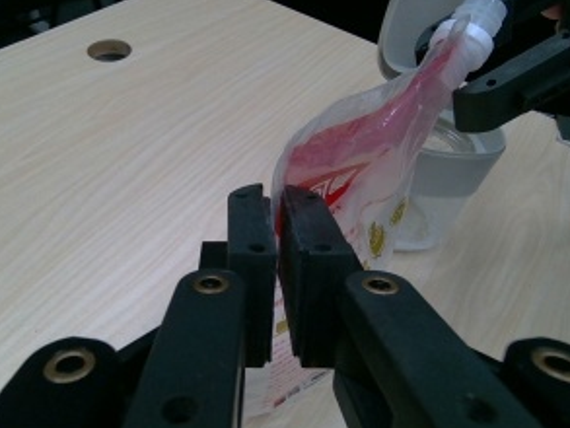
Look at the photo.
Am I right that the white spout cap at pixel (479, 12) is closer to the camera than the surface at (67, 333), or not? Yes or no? Yes
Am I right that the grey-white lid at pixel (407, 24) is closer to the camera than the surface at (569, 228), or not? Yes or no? Yes
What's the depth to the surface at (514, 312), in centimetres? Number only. 32.0
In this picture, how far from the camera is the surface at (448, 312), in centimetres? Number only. 31.0
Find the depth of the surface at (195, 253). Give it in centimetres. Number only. 30.6
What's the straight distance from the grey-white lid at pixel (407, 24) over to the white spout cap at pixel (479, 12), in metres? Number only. 0.136
